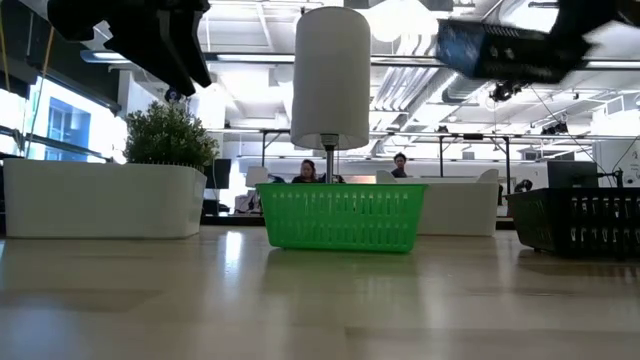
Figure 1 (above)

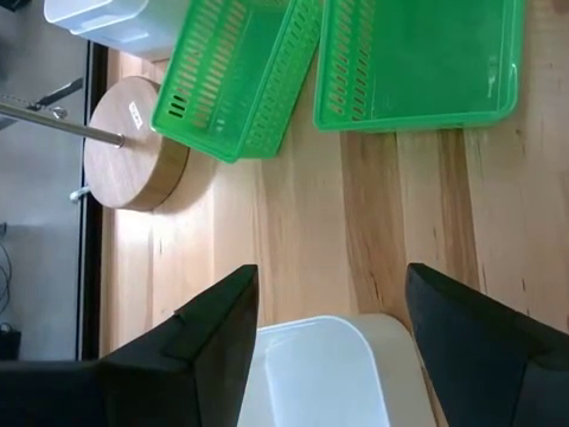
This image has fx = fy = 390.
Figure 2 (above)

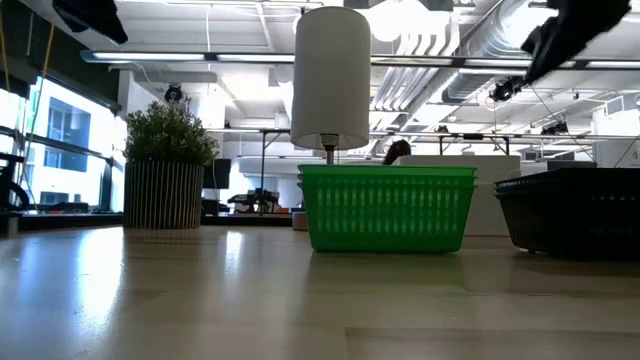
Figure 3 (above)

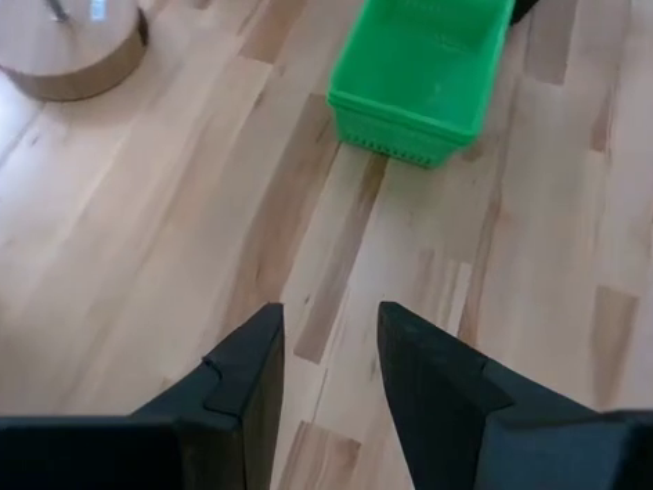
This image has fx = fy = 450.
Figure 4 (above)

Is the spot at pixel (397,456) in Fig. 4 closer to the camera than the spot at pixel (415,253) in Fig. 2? no
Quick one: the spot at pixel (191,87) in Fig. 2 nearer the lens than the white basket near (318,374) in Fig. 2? no
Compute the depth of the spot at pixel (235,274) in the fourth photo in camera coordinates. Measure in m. 0.348 m
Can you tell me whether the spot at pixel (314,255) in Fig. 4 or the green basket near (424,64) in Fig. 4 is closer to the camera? the spot at pixel (314,255) in Fig. 4
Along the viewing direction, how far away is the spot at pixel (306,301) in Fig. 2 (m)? 0.301 m
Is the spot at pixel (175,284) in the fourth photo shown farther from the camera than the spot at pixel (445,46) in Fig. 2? yes
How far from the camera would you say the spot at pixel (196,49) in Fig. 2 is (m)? 0.345 m
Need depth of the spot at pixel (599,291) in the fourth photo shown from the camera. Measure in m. 0.365 m
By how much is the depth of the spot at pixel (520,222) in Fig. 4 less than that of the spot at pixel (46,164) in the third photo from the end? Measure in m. 1.906 m
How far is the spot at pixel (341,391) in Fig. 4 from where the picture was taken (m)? 0.321 m
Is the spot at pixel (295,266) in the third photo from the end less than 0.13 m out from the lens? no
